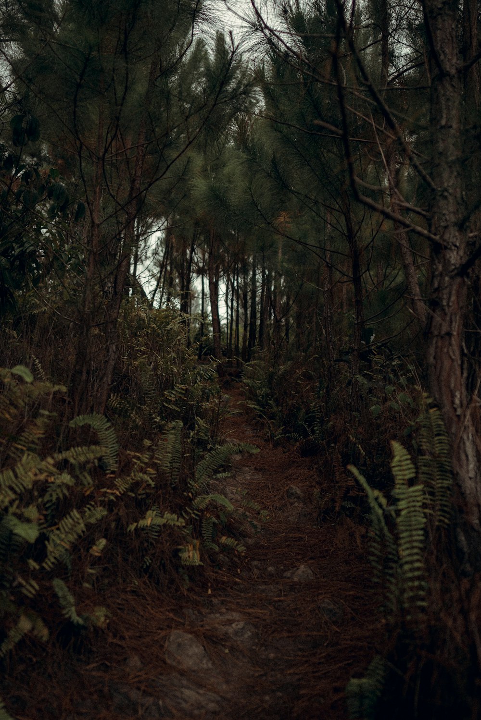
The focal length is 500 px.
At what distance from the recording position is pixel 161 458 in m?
3.27

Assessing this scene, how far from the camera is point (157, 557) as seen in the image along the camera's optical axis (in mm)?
2797

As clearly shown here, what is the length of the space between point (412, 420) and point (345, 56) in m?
2.87

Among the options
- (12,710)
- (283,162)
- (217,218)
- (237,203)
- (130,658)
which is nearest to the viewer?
(12,710)

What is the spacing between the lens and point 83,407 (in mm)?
3279

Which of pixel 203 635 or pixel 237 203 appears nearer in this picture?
pixel 203 635

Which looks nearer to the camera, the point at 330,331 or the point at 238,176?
the point at 330,331

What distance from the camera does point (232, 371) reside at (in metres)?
11.1

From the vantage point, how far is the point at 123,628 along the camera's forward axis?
7.74ft

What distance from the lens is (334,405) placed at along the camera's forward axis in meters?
5.22

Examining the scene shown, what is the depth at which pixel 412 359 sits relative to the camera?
518 centimetres

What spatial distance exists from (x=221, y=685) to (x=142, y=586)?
27.9 inches

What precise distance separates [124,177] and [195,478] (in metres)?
2.82

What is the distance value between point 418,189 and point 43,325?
3.59 metres

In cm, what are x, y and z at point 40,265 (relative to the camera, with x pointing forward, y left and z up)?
(479, 190, 90)

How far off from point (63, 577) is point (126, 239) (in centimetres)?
256

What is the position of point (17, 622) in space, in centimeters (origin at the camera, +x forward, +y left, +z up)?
(205, 91, -107)

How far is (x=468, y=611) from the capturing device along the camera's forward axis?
177 cm

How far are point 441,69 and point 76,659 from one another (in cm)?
330

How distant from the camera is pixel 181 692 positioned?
2045 mm

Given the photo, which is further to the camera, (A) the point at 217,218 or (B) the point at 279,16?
(A) the point at 217,218

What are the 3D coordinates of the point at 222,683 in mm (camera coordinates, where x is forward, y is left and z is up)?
(2139, 77, -1377)

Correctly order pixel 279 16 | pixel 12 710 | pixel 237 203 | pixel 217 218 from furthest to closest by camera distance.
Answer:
pixel 217 218 > pixel 237 203 > pixel 279 16 > pixel 12 710
